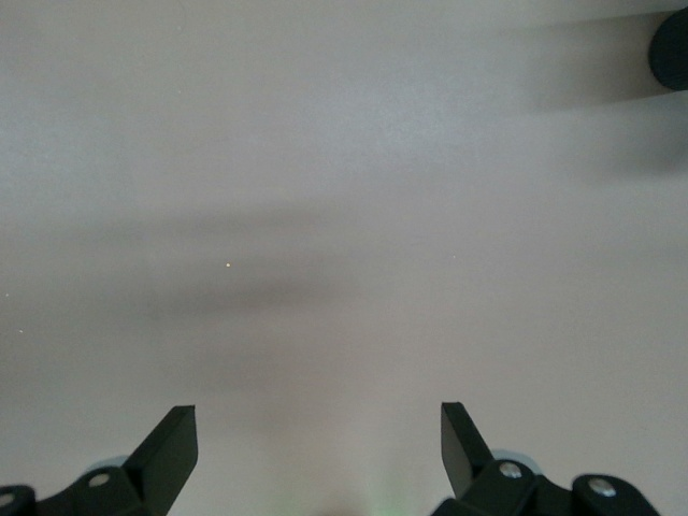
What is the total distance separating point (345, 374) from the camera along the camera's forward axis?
0.617m

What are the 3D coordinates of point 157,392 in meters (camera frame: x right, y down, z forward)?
(-0.283, 0.199, 0.618)

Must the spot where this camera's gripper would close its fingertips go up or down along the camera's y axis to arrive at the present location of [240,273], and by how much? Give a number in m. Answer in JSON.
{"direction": "up", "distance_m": 0.040}

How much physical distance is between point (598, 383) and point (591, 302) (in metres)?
0.133

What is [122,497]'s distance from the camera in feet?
0.317

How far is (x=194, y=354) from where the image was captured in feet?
1.983

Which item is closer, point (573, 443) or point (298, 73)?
point (298, 73)

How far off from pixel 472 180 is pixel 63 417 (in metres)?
0.693

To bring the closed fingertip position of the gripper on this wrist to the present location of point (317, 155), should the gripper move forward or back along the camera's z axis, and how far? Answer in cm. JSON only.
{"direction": "forward", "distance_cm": 37.7}

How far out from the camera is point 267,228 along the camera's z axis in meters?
0.563

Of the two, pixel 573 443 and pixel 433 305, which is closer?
pixel 433 305

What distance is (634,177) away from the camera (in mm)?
554

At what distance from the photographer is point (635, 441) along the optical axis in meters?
0.653

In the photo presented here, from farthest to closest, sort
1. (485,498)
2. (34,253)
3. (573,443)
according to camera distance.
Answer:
(573,443) > (34,253) > (485,498)

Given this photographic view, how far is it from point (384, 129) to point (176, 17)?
0.938 feet

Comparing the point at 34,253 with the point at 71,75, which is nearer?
the point at 71,75

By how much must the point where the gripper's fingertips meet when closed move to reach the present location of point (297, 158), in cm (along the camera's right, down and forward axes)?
(-5.4, -19.1, 37.8)

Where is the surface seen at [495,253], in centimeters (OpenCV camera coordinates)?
(20.6, -0.9, 57.7)

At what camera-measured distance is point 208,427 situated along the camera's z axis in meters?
0.633

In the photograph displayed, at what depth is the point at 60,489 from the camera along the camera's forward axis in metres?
0.654

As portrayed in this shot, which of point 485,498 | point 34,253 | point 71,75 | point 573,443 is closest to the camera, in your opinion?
point 485,498

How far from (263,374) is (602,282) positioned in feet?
1.665

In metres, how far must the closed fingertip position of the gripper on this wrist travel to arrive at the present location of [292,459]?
0.553

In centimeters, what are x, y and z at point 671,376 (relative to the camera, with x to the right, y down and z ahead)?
(49.4, 17.8, 62.7)

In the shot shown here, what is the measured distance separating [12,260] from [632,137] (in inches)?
33.51

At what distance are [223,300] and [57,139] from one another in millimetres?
296

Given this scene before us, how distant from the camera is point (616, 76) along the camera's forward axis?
0.523 metres
